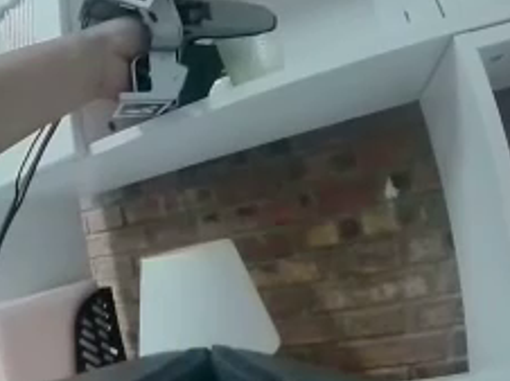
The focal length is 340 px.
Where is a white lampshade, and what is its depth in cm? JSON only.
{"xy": [199, 296], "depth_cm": 43.6}
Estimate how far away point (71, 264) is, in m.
0.666
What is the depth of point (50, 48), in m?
0.272
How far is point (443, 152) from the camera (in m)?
0.373
